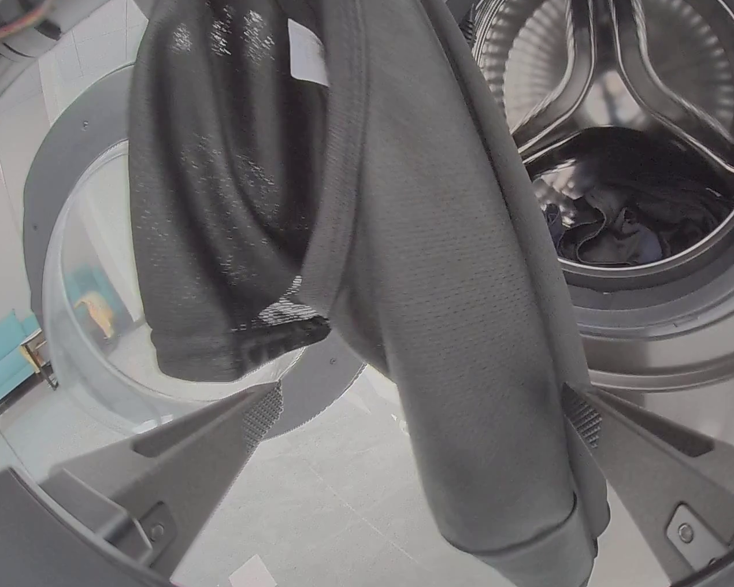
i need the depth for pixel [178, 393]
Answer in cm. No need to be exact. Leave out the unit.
34
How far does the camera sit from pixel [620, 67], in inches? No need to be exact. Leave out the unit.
9
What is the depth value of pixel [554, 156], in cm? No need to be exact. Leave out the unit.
39
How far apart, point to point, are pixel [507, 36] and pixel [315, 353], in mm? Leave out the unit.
546
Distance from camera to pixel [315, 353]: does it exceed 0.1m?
yes
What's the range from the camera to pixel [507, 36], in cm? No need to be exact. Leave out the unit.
33
